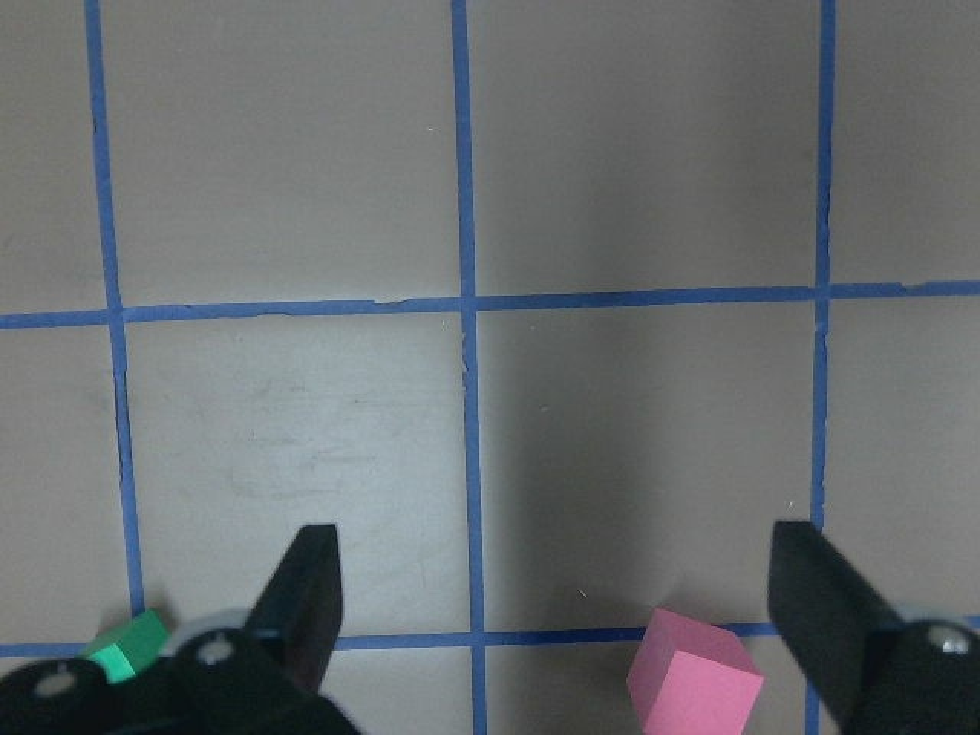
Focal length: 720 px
[request] Answer true or false: the green cube near (127, 657) is to the right of the pink cube near (694, 689).
[reply] False.
[request] Would turning the camera to the left make the pink cube near (694, 689) drift toward the edge of the frame?
[reply] Yes.
